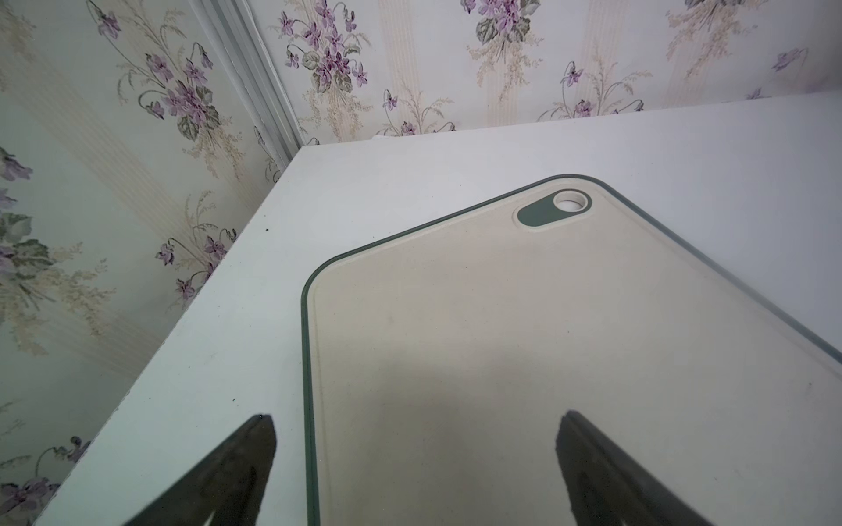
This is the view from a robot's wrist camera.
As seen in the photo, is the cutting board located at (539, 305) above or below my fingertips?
above
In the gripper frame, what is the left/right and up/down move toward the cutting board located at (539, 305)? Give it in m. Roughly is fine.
right: 0.09m, down: 0.03m
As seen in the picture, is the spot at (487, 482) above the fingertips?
no
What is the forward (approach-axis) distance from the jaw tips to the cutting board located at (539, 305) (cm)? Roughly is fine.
11cm
